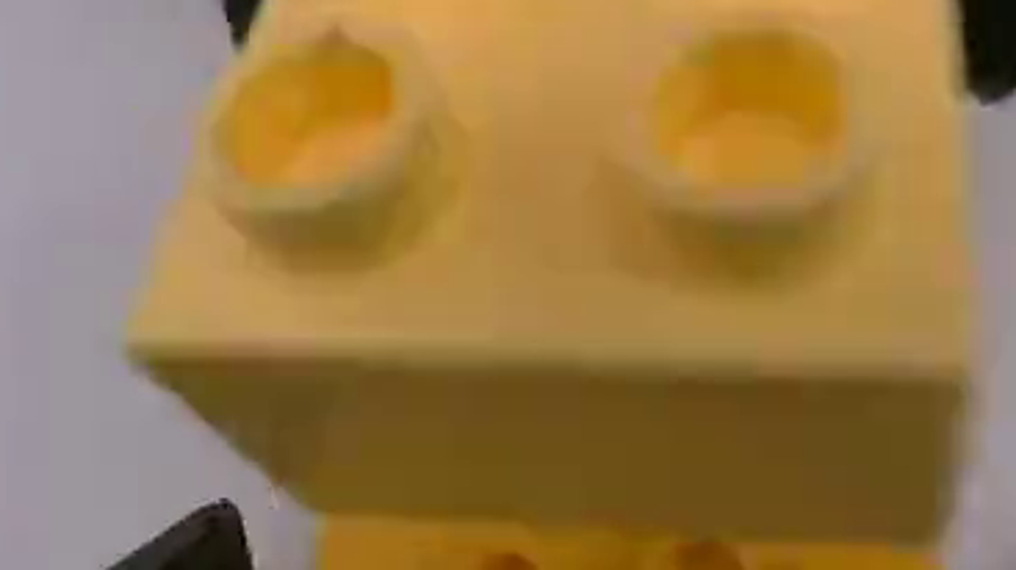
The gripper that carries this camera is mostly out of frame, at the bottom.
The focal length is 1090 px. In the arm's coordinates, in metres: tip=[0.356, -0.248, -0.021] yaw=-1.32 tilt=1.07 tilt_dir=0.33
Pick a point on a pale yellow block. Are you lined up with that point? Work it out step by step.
Pale yellow block: pixel (574, 100)
Where the gripper would land if lowered straight down: (654, 557)
Offset right in the image ≈ 0.005 m, after correcting for the viewing angle (in raw pixels, the point is left of the landing spot)
Offset up in the image ≈ 0.004 m
Image right, in the arm's axes = (cos(yaw), sin(yaw)) = (cos(-1.32), sin(-1.32)) = (0.248, -0.969)
Image up, in the arm's axes = (-sin(yaw), cos(yaw)) = (0.969, 0.248)
Move = offset right × image right + offset up × image up = 0.005 × (0.248, -0.969) + 0.004 × (0.969, 0.248) = (0.005, -0.004) m
Goal = tip + move = (0.356, -0.248) + (0.005, -0.004) = (0.361, -0.252) m
Distance to move = √(0.005² + (-0.004)²) = 0.006 m
Lined up (within 0.02 m)? 0.006 < 0.02, so yes
